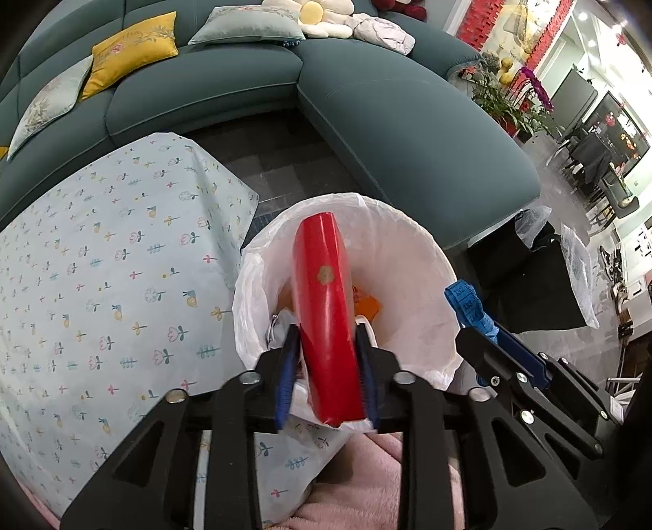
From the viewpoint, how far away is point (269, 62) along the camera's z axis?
626 mm

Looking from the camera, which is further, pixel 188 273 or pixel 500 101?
pixel 500 101

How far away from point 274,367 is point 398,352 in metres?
0.29

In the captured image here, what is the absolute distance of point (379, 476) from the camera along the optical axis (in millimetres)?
197

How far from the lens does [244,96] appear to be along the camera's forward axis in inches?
26.28

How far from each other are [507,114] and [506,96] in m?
0.89

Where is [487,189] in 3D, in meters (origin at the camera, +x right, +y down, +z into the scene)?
(0.395, -0.187, 0.508)

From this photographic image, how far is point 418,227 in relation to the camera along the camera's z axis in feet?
0.98

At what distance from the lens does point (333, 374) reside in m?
0.10

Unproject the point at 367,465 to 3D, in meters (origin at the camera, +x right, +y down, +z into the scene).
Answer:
(0.047, 0.233, 0.222)

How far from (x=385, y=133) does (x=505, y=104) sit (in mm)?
1423

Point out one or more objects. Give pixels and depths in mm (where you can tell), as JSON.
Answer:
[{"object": "floral light-blue cloth", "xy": [102, 285]}, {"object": "teal corner sofa", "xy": [366, 106], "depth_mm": 545}, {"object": "white-lined trash bin", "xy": [424, 253], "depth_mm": 306}, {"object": "flat red box", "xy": [323, 301], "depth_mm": 106}]

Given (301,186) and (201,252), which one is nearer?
(201,252)

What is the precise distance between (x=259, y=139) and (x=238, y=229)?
684 millimetres

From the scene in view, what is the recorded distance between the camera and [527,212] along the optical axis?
714 millimetres

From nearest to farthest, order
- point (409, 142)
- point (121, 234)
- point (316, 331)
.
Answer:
point (316, 331)
point (121, 234)
point (409, 142)

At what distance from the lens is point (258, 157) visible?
3.021 feet

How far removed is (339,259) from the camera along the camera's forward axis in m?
0.12
